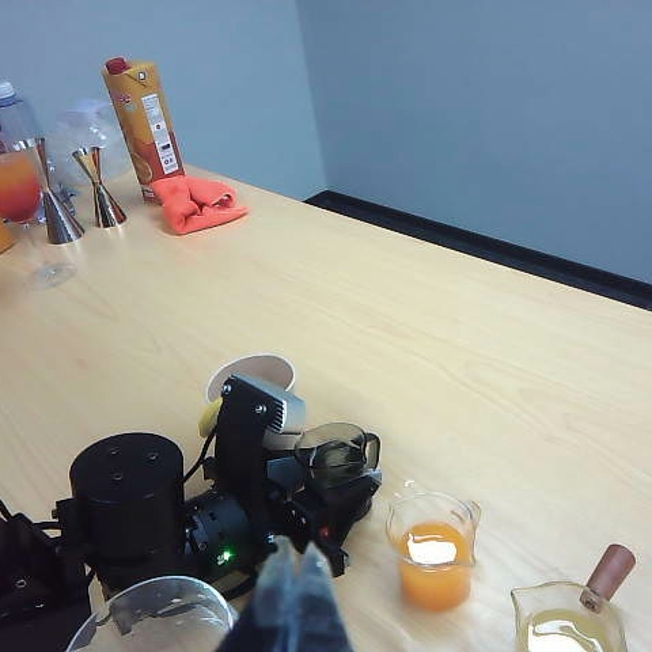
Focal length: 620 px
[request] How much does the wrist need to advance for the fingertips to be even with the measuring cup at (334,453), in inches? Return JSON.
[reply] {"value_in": 11.8}
